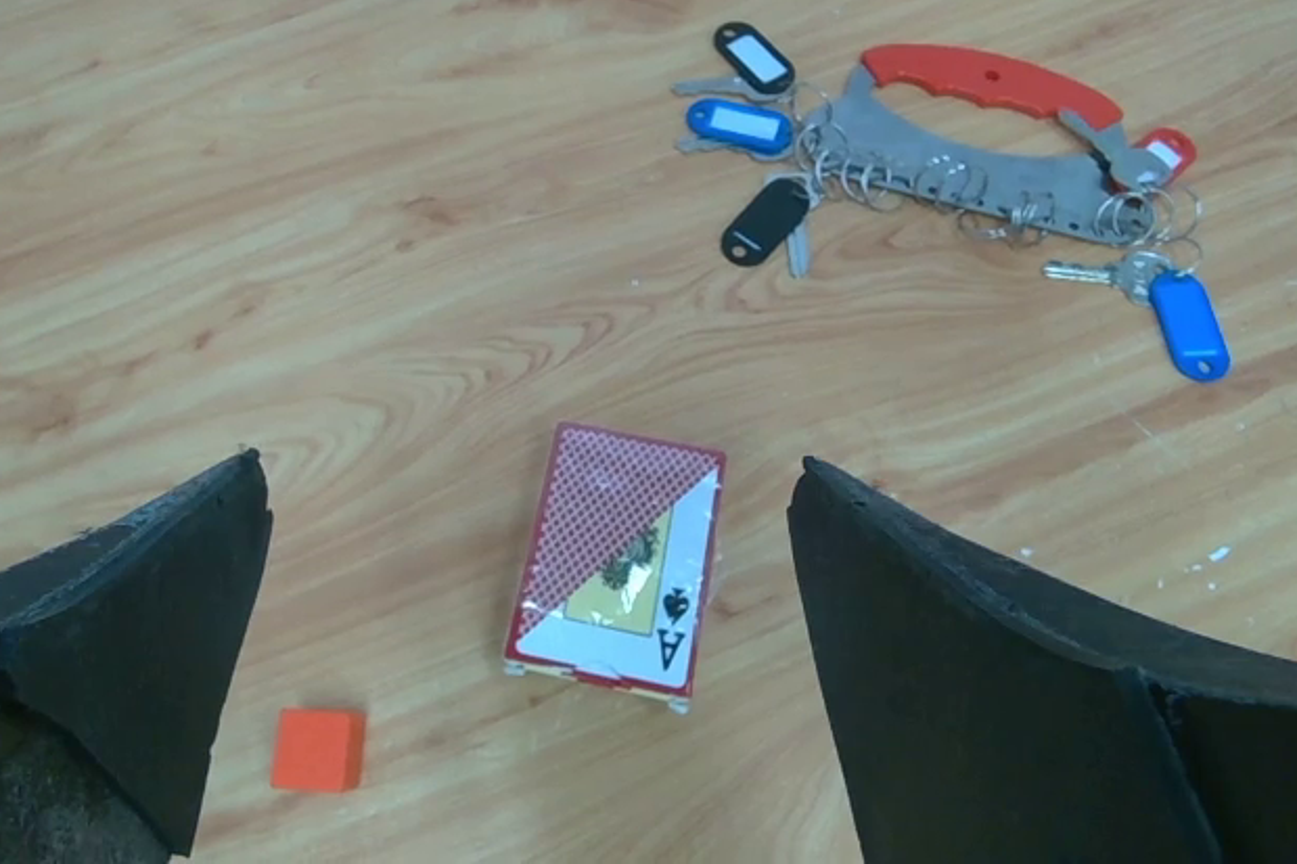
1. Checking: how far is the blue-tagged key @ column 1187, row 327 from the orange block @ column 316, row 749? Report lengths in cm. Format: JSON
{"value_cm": 37.3}
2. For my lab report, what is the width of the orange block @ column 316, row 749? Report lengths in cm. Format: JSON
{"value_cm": 3.0}
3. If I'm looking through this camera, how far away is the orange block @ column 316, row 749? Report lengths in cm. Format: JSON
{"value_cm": 30.1}
